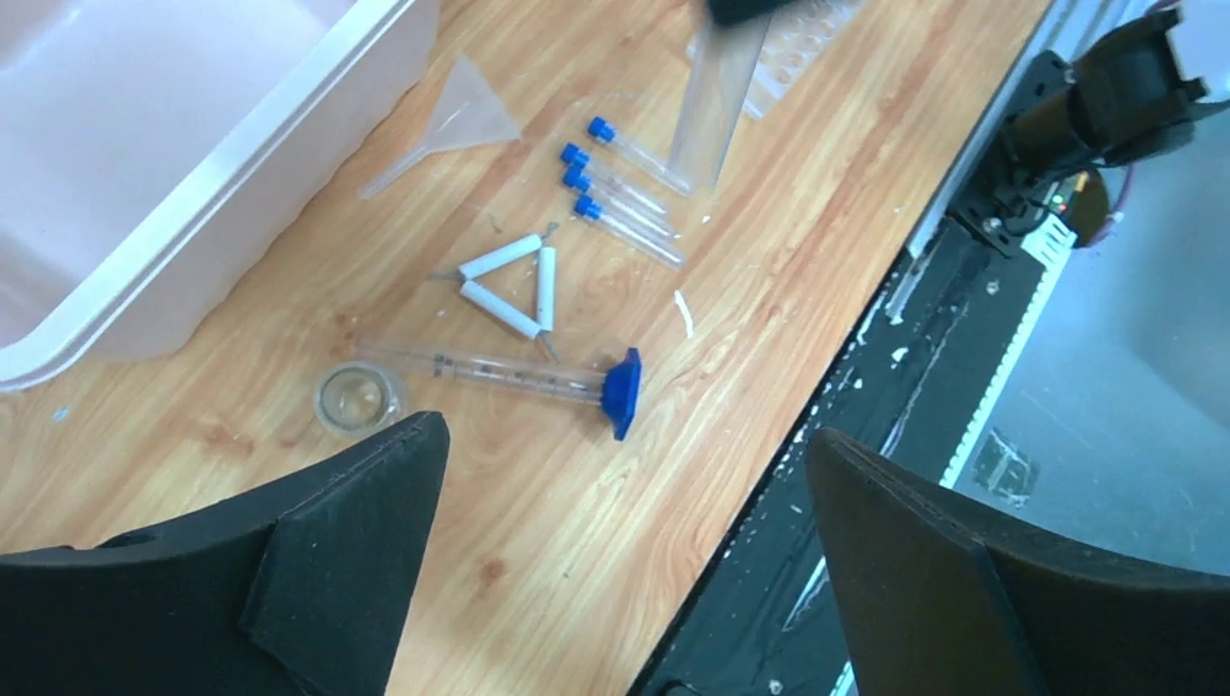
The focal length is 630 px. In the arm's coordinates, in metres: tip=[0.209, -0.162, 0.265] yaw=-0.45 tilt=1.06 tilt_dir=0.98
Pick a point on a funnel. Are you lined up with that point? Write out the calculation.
Funnel: pixel (472, 122)
Spot straight below the gripper: (527, 449)
Error right in the image: about -0.046 m
Error up in the image: about 0.202 m
Image right, in the arm's axes = (cos(yaw), sin(yaw)) = (cos(-0.45), sin(-0.45)) = (0.900, -0.435)
Image up, in the arm's axes = (-sin(yaw), cos(yaw)) = (0.435, 0.900)
Move = error right * image right + error up * image up = -0.046 * (0.900, -0.435) + 0.202 * (0.435, 0.900) = (0.046, 0.202) m
Target = tip + move = (0.209, -0.162) + (0.046, 0.202) = (0.255, 0.040) m
Length of the move = sqrt(0.046^2 + 0.202^2) = 0.207 m
Lined up (within 0.02 m)? 0.207 >= 0.02, so no
